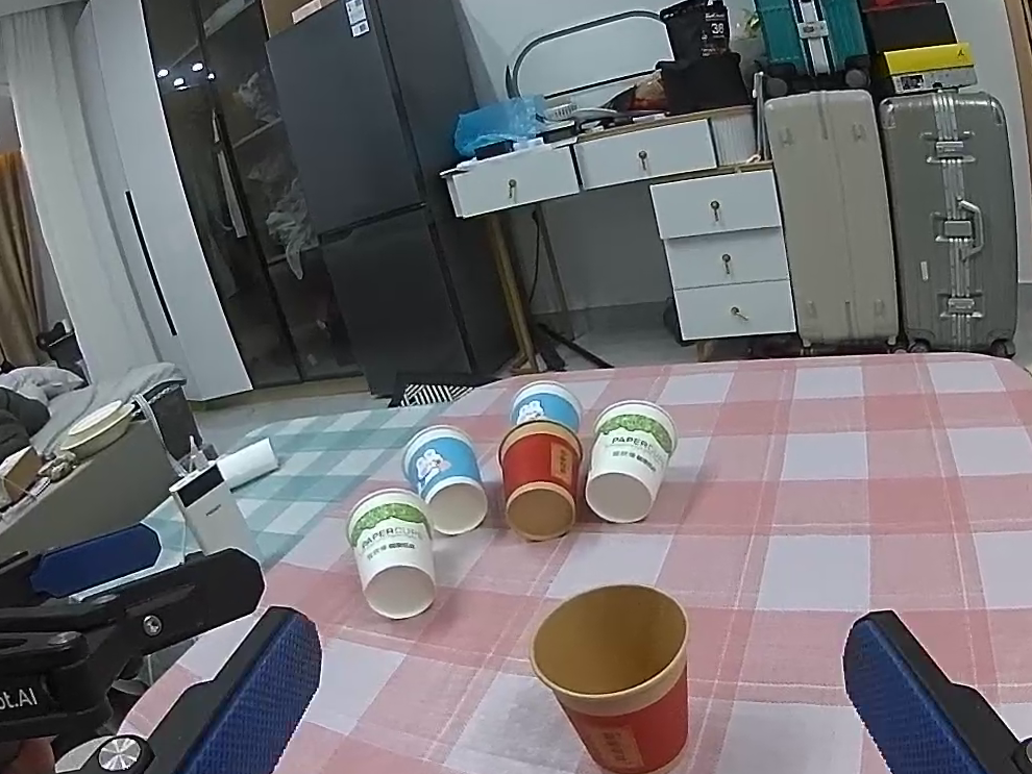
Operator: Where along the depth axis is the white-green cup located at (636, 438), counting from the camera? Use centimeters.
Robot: 55.2 centimeters
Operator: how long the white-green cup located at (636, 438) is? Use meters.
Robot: 0.112 meters
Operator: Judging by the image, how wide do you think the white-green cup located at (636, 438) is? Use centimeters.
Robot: 6.4 centimeters
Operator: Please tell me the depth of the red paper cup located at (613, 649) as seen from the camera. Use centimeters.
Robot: 32.8 centimeters
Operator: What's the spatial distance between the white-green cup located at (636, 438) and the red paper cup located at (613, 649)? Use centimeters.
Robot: 25.2 centimeters
